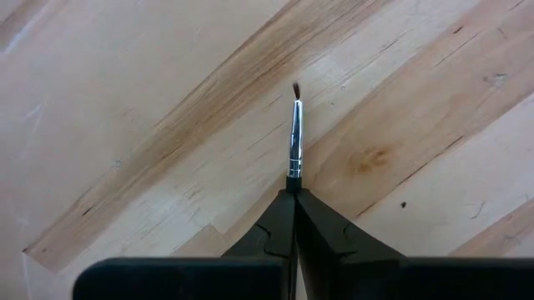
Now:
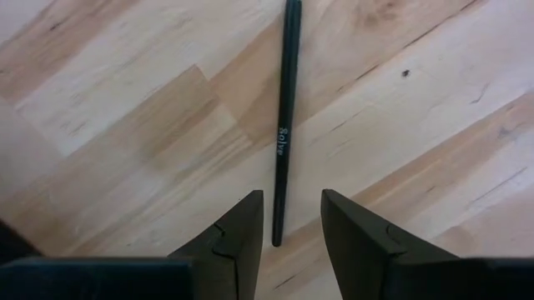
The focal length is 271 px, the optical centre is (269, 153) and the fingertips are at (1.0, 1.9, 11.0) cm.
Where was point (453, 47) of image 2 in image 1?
[444, 177]
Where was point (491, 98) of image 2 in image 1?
[489, 213]
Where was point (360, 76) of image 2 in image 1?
[362, 212]
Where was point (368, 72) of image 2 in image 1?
[368, 208]
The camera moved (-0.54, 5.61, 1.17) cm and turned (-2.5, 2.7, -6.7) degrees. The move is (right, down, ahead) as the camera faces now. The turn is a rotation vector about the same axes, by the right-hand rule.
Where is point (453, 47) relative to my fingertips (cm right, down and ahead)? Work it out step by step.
In image 1: (444, 177)
Lens distortion: small
With the camera's turn undone = (444, 177) rotated by (2.5, -2.7, 6.7) degrees = (423, 183)
Shift in y = 183 - 47 = 136 px
Pixels from centre = 183 - 153 = 30 px
Depth = (focal length × move down - pixels from centre × move ahead) / shift = (271 × 5.61 - 30 × 1.17) / 136 = (1520.31 - 35.1) / 136 = 1485.21 / 136 = 10.9 cm
Right of the camera = (x - centre x) × depth / focal length = (453 - 269) × 10.9 / 271 = 7.4 cm
Down from the camera = (y - centre y) × depth / focal length = (47 - 153) × 10.9 / 271 = -4.3 cm
From the fingertips = (right, down, depth) - fingertips = (7.4, -4.3, 10.9) - (1.0, 1.9, 11.0) = (6.4, -6.2, -0.1) cm
Would closing now pinch that exact spot? no
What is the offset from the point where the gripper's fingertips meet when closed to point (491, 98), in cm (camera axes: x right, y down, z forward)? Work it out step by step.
In image 1: (489, 213)
Lens distortion: small
With the camera's turn undone = (489, 213) rotated by (2.5, -2.7, 6.7) degrees = (459, 222)
Shift in y = 222 - 98 = 124 px
Pixels from centre = 222 - 153 = 69 px
Depth = (focal length × move down - pixels from centre × move ahead) / shift = (271 × 5.61 - 69 × 1.17) / 124 = (1520.31 - 80.73) / 124 = 1439.58 / 124 = 11.6 cm
Right of the camera ≈ 9.7 cm
Down from the camera ≈ -2.4 cm
From the fingertips = (right, down, depth) - fingertips = (9.7, -2.4, 11.6) - (1.0, 1.9, 11.0) = (8.7, -4.3, 0.6) cm
Would closing now pinch that exact spot? no
